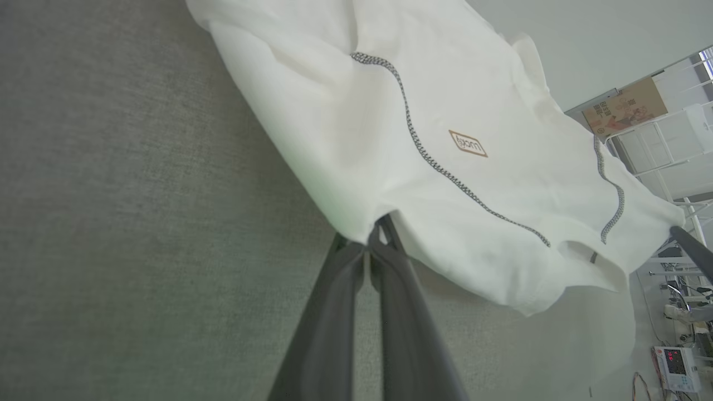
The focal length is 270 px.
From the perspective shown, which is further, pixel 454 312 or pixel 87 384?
pixel 454 312

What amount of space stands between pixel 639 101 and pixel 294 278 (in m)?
3.221

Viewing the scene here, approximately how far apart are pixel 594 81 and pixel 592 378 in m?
1.461

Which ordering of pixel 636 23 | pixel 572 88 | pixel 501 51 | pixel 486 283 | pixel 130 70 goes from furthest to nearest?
1. pixel 572 88
2. pixel 636 23
3. pixel 501 51
4. pixel 486 283
5. pixel 130 70

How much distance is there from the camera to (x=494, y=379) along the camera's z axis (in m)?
0.215

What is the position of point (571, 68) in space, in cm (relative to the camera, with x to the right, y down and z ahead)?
(97.3, -55.3, 119.2)

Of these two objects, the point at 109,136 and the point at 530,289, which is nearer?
the point at 109,136

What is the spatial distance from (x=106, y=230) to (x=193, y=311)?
0.047 m

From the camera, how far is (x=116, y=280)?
0.334 ft

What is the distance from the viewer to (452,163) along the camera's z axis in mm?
212

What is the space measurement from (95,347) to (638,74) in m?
1.882

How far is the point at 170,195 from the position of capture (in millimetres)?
117

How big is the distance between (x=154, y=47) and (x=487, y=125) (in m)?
0.279

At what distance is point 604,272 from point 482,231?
0.205m

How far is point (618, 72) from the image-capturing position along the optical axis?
1190 mm

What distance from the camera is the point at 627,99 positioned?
2.185m

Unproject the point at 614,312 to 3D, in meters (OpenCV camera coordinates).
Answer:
(0.405, 0.192, 0.406)

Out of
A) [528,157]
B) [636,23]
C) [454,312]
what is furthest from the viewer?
[636,23]

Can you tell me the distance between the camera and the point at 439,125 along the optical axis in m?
0.229

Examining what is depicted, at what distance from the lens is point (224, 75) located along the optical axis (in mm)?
141

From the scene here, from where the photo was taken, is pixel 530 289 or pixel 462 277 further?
pixel 530 289

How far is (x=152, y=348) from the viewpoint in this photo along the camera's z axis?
0.105 m

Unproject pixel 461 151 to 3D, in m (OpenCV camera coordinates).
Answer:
(0.089, -0.033, 0.230)
